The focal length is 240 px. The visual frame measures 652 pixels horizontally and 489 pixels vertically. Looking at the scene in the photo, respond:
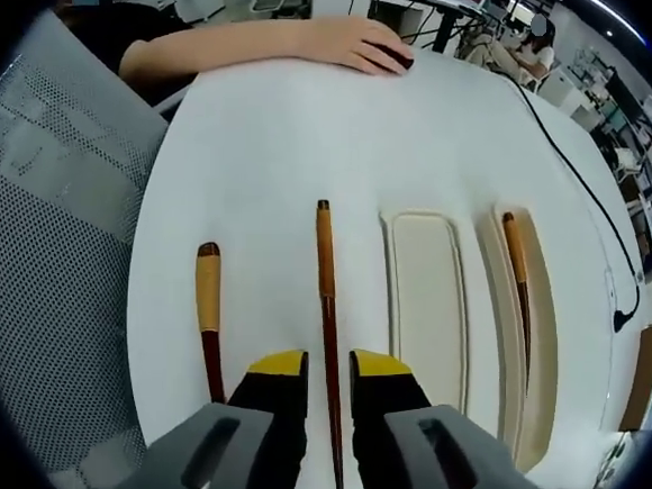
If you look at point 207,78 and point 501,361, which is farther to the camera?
point 207,78

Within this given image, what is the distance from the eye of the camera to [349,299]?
0.451ft

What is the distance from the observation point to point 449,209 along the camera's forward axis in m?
0.17

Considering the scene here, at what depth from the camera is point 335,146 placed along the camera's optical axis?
180 millimetres

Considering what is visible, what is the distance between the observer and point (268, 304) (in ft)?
0.44

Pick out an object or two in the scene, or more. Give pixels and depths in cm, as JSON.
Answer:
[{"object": "bare white table", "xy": [268, 129], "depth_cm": 18.4}, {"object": "long dark chopstick", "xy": [326, 320], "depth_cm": 13.2}, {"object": "pale-handled utensil", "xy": [209, 315], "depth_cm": 12.4}, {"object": "cutlery case", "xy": [431, 309], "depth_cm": 13.7}]

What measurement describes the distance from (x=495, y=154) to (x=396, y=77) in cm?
15.3

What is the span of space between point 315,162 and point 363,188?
0.137 ft

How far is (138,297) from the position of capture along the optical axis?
12.7 centimetres

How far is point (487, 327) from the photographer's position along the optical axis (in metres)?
0.13

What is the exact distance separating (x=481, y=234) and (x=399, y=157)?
0.299 feet

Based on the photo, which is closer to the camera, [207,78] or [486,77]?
[207,78]

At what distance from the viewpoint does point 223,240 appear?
0.479 ft

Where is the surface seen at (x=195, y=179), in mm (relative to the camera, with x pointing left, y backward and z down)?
(103, -163, -52)

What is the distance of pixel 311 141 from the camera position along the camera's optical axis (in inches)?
7.12

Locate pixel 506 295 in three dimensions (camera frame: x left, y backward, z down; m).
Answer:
(-0.131, -0.134, 0.037)

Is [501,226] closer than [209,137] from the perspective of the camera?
Yes

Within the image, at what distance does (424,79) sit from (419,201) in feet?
0.71
